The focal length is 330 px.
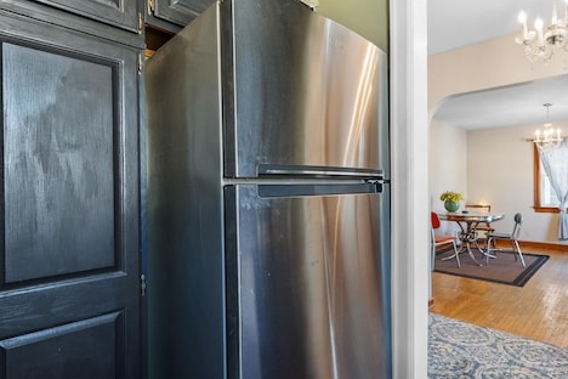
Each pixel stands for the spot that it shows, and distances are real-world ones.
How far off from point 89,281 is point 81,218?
20cm

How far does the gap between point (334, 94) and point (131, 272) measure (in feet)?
3.00

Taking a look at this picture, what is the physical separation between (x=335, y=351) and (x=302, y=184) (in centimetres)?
54

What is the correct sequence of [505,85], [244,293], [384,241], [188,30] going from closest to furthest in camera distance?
[244,293], [188,30], [384,241], [505,85]

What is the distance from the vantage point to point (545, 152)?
641 cm

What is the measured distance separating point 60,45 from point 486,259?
6321 mm

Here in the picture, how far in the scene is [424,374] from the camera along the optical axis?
1380 millimetres

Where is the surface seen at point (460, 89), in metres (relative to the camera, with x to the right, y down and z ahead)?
(1.86, -1.05, 3.35)

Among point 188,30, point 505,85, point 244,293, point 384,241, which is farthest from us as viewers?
point 505,85

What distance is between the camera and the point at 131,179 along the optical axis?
119 centimetres

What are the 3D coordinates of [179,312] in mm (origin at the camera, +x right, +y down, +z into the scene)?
(-328, 391, 1094)

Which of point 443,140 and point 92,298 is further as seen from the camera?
point 443,140

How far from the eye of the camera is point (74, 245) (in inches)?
42.3

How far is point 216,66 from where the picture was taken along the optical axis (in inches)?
34.8

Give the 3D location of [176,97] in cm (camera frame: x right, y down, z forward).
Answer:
(-33, -29, 108)

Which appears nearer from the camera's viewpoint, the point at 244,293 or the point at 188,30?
the point at 244,293

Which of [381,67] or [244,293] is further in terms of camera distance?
[381,67]

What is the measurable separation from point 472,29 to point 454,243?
3233 millimetres

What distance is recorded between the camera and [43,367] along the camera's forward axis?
103cm

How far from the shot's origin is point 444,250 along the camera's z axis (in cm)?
644

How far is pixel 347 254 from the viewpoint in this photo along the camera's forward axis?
1.10m

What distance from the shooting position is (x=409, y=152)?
133 cm

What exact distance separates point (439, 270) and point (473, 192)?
3.50 meters
